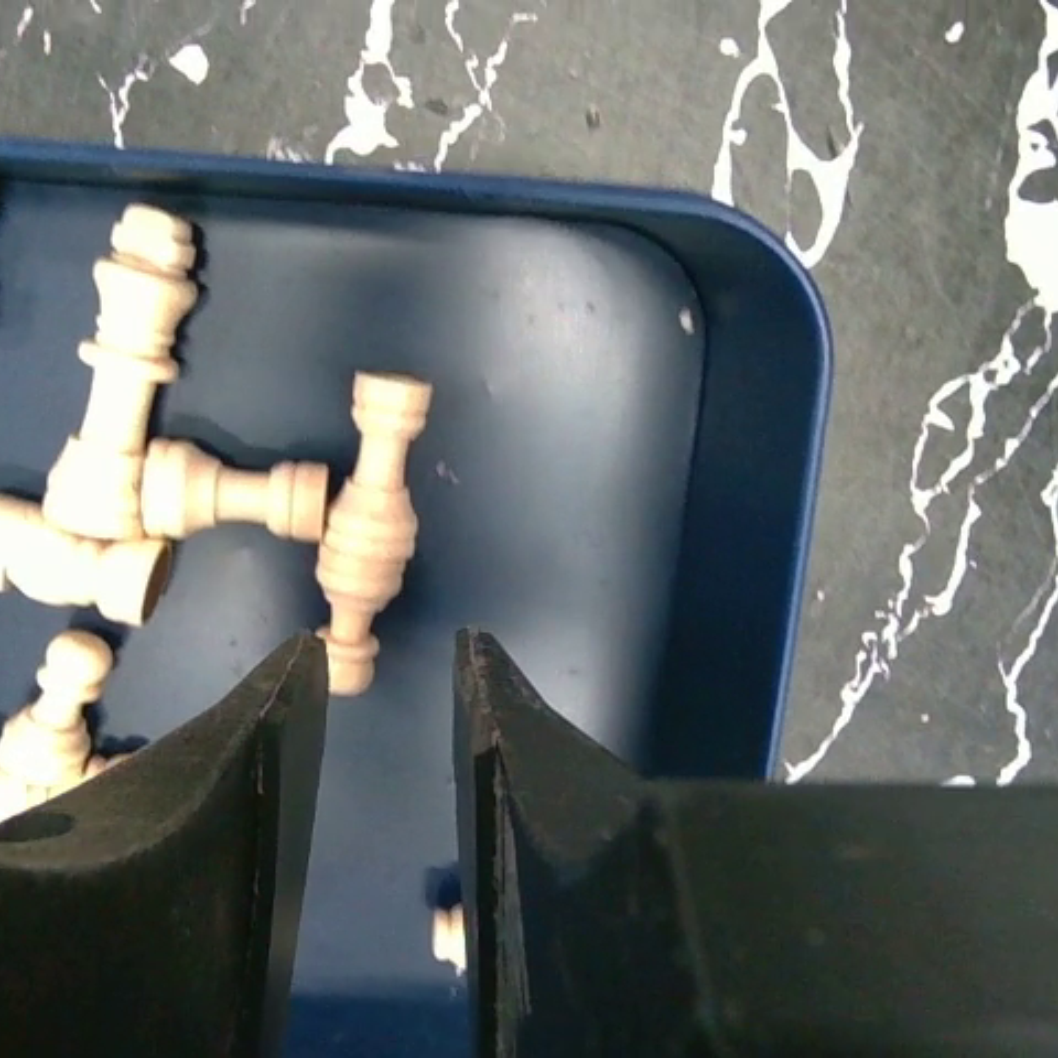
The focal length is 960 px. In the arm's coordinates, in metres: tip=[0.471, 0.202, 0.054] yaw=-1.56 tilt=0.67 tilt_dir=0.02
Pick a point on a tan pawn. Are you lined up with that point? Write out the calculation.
Tan pawn: pixel (371, 534)
Spot straight below the gripper: (388, 612)
Error right in the image ~ -0.002 m
Error up in the image ~ 0.015 m
Image right, in the arm's axes = (cos(yaw), sin(yaw)) = (cos(-1.56), sin(-1.56)) = (0.011, -1.000)
Image up, in the arm's axes = (-sin(yaw), cos(yaw)) = (1.000, 0.011)
Move = error right * image right + error up * image up = -0.002 * (0.011, -1.000) + 0.015 * (1.000, 0.011) = (0.015, 0.002) m
Goal = tip + move = (0.471, 0.202) + (0.015, 0.002) = (0.486, 0.204) m
Distance to move = sqrt(0.015**2 + 0.002**2) = 0.015 m
Lined up (within 0.02 m)? 0.015 < 0.02, so yes
